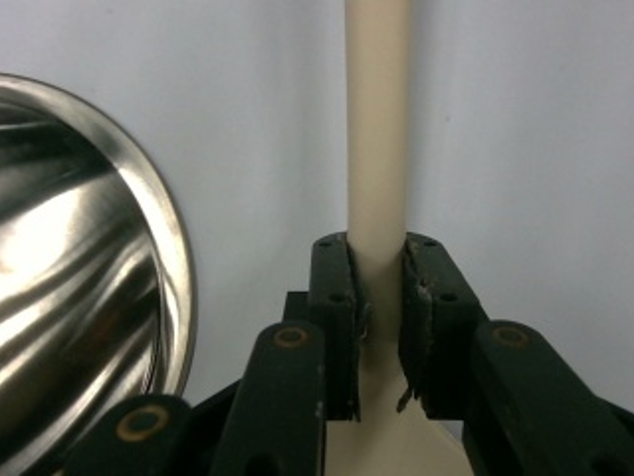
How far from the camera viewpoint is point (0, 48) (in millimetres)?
141

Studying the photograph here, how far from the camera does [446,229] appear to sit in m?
0.124

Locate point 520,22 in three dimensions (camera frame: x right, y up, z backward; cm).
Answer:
(6.2, 6.6, -12.8)

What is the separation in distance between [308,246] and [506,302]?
0.060 m

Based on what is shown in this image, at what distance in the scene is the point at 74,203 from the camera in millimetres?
129

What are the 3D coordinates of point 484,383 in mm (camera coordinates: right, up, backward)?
(25, -22, -64)

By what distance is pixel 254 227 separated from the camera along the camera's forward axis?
129mm

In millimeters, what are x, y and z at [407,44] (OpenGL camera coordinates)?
(17, 37, -82)

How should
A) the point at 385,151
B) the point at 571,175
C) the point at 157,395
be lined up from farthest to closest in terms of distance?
1. the point at 571,175
2. the point at 385,151
3. the point at 157,395

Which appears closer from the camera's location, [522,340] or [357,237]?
[522,340]

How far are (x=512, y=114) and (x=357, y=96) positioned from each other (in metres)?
0.065

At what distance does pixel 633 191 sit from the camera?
0.121 metres

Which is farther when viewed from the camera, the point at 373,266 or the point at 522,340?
the point at 373,266

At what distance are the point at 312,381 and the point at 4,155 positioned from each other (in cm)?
12.6

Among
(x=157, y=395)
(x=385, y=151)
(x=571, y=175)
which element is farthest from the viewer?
(x=571, y=175)

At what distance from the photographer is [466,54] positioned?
0.420ft

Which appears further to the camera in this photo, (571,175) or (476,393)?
(571,175)

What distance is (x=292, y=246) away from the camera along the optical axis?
0.419 ft

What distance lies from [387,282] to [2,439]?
0.392 ft

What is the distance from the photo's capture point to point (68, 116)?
13.4 centimetres

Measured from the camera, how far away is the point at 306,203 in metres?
0.128

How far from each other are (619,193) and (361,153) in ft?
0.283

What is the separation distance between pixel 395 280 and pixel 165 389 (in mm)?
74
